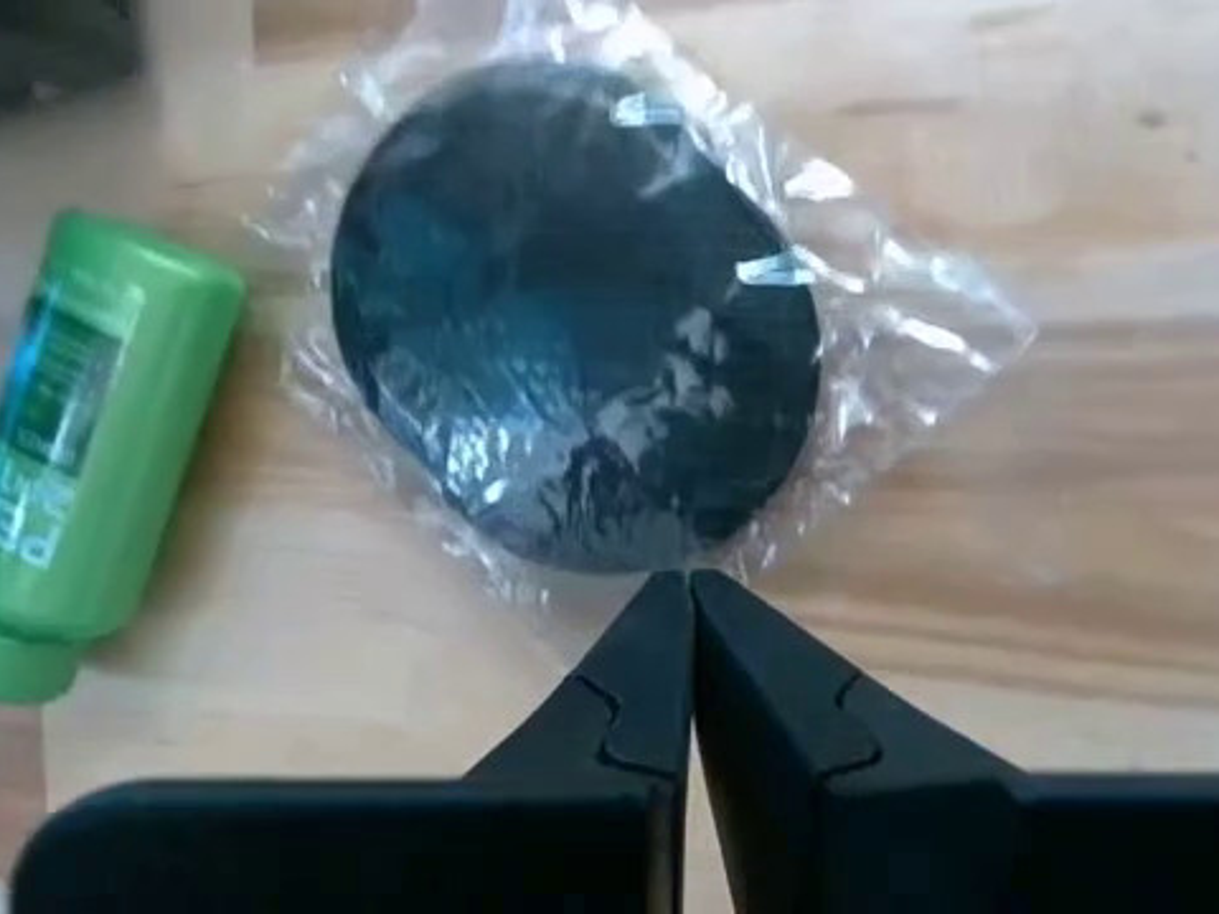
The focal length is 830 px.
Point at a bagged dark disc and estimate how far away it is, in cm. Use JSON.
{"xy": [580, 321], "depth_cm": 14.0}
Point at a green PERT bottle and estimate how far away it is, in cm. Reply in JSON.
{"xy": [133, 303], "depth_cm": 14.7}
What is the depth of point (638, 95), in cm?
13.9
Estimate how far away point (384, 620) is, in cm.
16.7
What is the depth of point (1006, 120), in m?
0.13
